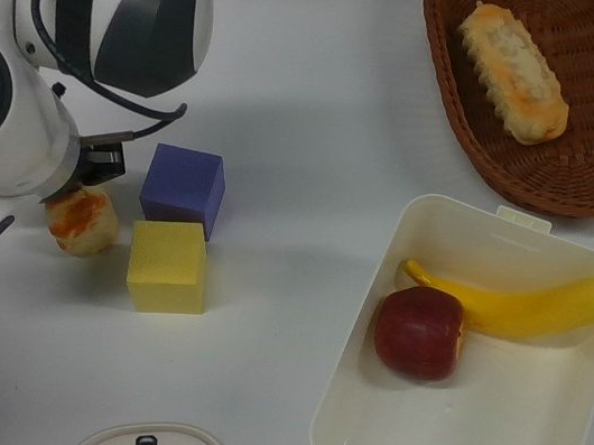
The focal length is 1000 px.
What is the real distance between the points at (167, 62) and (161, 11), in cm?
3.3
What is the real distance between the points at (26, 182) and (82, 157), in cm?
11.5
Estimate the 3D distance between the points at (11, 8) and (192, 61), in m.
0.11
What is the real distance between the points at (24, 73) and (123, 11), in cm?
7.1
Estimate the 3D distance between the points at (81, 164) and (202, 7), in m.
0.21
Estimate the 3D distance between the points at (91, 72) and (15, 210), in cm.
12.5
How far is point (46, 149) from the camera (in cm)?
63.8
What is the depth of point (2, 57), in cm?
56.3
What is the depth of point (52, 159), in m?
0.67
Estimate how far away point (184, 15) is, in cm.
61.0
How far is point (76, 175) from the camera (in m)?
0.78
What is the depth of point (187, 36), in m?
0.62
